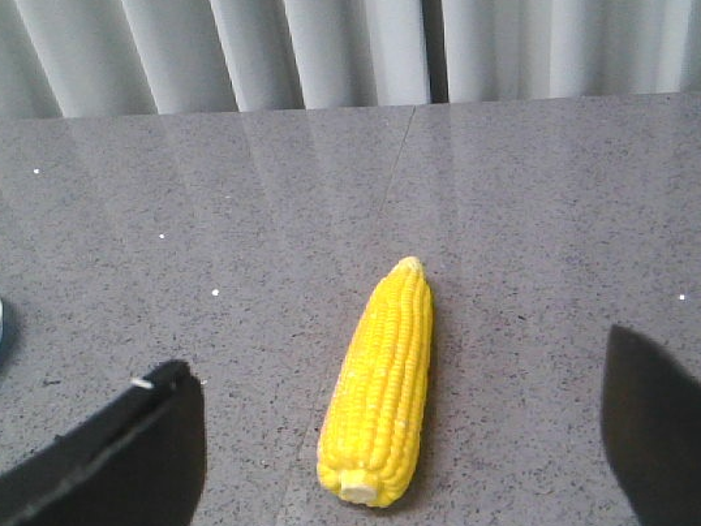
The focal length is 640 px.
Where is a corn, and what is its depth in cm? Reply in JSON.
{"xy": [368, 445], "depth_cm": 30.8}
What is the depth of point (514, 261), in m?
0.484
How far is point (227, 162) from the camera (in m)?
0.679
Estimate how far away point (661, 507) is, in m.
0.096
